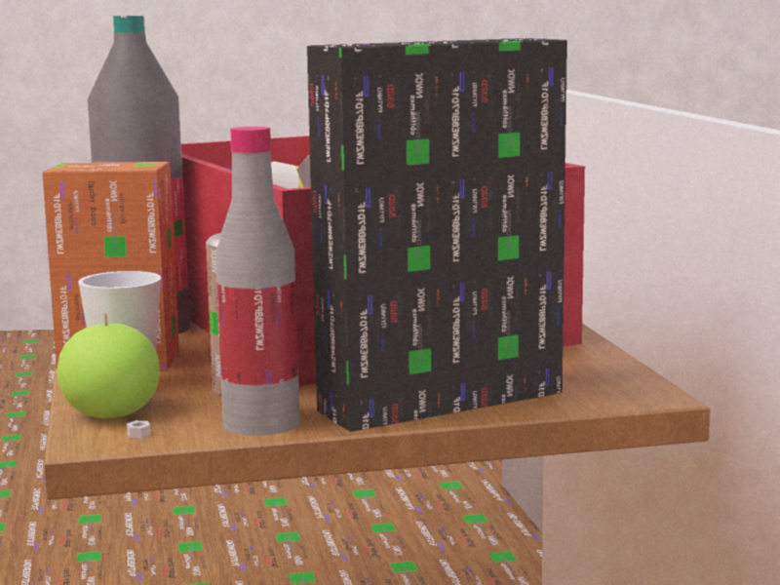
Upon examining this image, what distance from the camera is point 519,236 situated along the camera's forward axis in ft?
3.444

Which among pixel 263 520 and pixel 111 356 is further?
pixel 263 520

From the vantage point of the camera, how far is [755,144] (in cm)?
130.6

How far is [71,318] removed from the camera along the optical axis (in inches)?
46.24

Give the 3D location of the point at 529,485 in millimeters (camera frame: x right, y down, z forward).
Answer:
(266, 366, 2505)

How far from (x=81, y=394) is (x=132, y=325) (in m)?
0.094

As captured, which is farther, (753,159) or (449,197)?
(753,159)

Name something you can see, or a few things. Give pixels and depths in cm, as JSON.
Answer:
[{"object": "box", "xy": [109, 239], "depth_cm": 115.8}, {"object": "nut", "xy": [138, 429], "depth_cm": 100.1}]

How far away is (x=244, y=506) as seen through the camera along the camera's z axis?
2.608m

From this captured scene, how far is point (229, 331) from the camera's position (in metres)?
0.994

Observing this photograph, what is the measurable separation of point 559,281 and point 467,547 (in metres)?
1.404

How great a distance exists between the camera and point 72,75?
3873 millimetres

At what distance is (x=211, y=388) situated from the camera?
44.44 inches

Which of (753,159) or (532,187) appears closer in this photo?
(532,187)

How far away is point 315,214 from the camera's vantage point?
1.018 meters

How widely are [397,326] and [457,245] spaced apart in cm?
7.9

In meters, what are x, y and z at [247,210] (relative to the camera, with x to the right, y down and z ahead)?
(-0.106, -0.061, 0.979)

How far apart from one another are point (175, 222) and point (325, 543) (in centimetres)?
125.5
